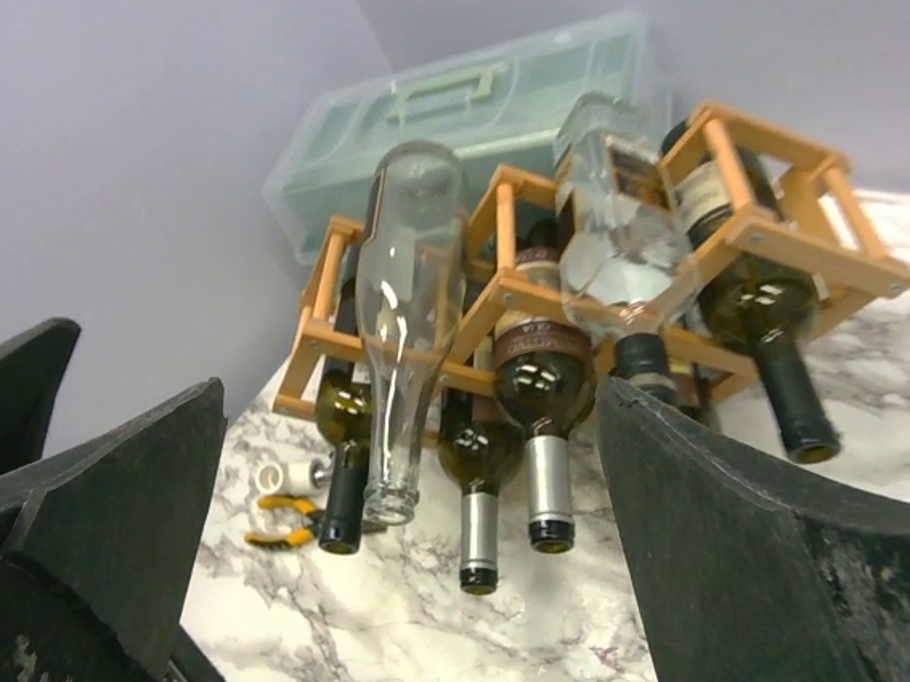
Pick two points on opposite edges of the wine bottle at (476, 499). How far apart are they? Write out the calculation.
Real size ≈ 14.5 cm
Endpoints: (468, 592), (485, 399)
Apparent size = √((485 − 468)² + (592 − 399)²) = 194 px
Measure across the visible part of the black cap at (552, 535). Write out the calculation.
Real size ≈ 2.7 cm
Endpoints: (528, 535), (573, 535)
Apparent size = 573 − 528 = 45 px
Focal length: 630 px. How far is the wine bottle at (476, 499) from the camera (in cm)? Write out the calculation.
Distance = focal length × real size / apparent size = 630 × 14.5 / 194 = 47.1 cm
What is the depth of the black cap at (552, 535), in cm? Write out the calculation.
Distance = focal length × real size / apparent size = 630 × 2.7 / 45 = 37.8 cm
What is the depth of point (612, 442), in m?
0.14
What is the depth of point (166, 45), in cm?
66.9
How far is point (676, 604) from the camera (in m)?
0.10
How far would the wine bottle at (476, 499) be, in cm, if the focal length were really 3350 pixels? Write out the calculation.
Distance = focal length × real size / apparent size = 3350 × 14.5 / 194 = 250.4 cm
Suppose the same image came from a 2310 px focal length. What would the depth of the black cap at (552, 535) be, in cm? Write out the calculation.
Distance = focal length × real size / apparent size = 2310 × 2.7 / 45 = 138.6 cm
